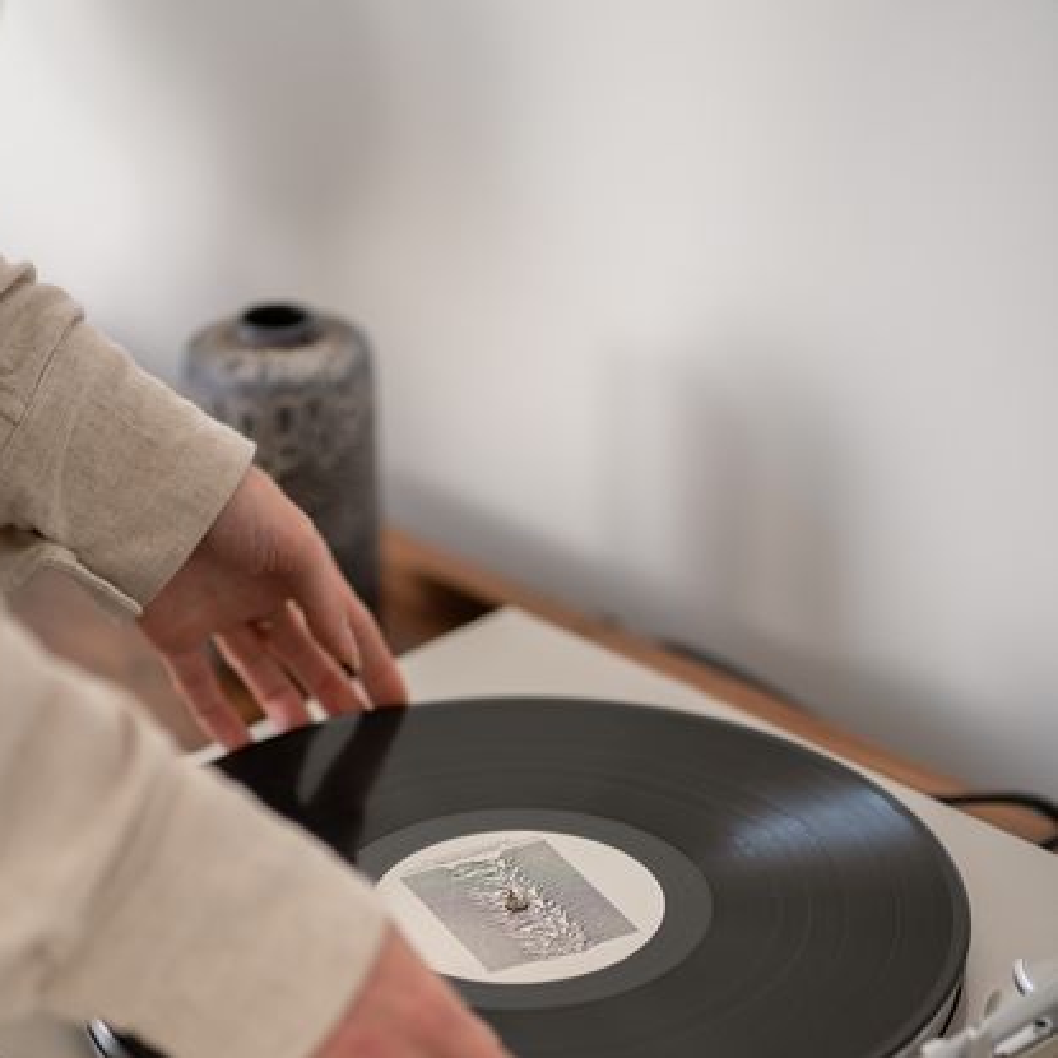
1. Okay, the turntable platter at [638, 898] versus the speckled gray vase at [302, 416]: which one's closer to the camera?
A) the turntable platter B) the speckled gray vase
A)
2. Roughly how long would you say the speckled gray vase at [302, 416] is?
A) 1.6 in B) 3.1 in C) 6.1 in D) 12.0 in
C)
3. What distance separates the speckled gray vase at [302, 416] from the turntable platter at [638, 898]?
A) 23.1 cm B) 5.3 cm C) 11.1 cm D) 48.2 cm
D)
